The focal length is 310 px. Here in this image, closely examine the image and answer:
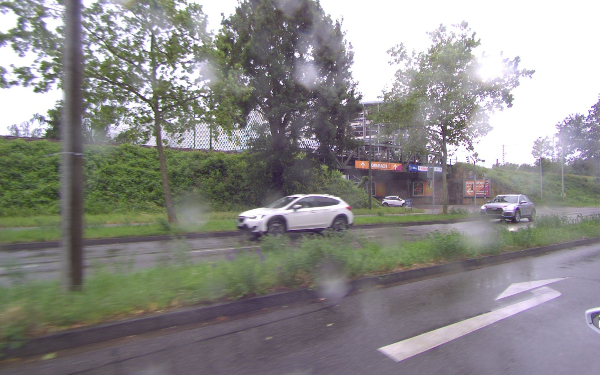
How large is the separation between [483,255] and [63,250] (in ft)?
38.2

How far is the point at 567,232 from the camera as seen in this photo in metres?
9.37

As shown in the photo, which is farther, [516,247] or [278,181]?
[278,181]

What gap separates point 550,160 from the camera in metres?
57.0

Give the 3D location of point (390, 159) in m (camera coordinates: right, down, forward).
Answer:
(13.49, -4.41, 47.23)

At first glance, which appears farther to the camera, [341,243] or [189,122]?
[189,122]

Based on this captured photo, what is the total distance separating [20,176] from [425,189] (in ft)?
172

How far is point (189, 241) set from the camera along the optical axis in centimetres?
1129

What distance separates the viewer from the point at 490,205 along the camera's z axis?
18.5 meters

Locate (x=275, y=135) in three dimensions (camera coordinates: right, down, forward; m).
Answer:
(-2.28, -4.49, 26.51)

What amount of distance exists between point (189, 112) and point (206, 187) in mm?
11873

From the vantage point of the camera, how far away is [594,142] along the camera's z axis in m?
60.3

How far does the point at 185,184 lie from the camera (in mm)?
25452

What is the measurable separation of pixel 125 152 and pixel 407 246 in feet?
89.2

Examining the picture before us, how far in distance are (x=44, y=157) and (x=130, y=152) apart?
585cm

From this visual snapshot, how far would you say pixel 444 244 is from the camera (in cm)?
618

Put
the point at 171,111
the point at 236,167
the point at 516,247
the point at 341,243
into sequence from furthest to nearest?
the point at 236,167 > the point at 171,111 > the point at 516,247 > the point at 341,243

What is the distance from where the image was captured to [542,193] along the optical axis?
48632 millimetres

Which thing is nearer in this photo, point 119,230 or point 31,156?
point 119,230

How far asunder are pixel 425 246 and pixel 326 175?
27.7m

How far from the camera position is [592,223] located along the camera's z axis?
35.8 ft

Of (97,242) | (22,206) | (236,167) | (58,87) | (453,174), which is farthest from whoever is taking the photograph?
(453,174)

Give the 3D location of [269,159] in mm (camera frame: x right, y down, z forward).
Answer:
(-3007, -2677, 28111)
